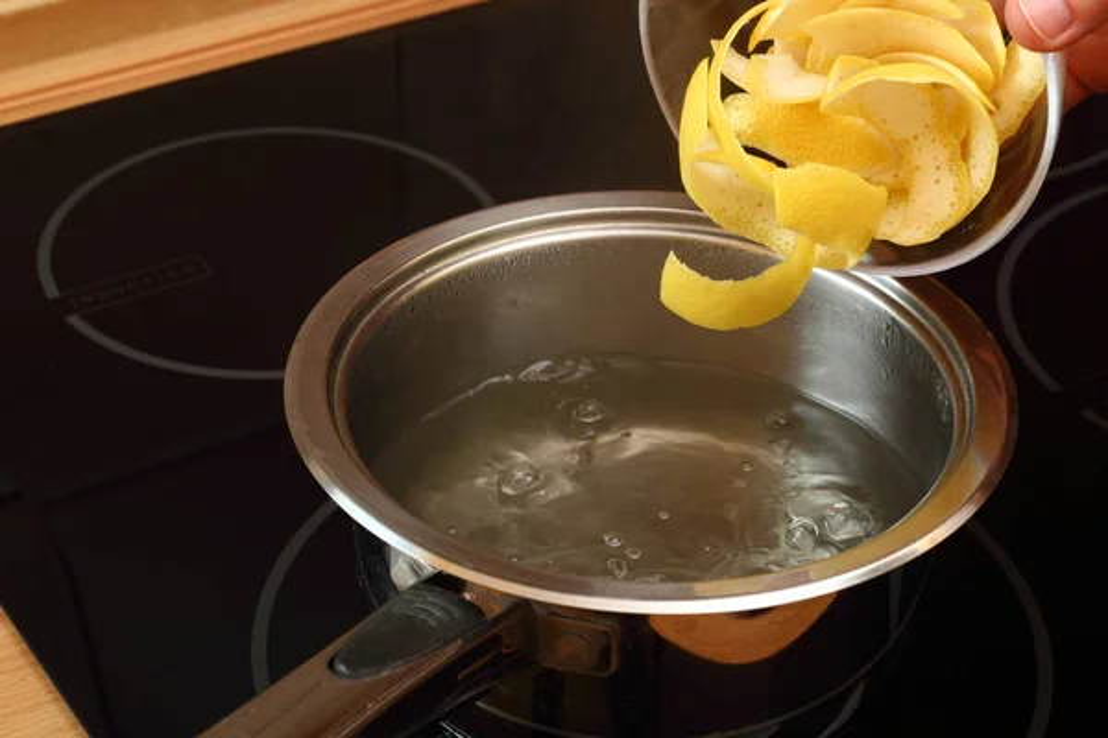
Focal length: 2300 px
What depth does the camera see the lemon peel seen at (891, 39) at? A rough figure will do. roughly 62 cm
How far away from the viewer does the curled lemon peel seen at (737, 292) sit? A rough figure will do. roughly 63 cm
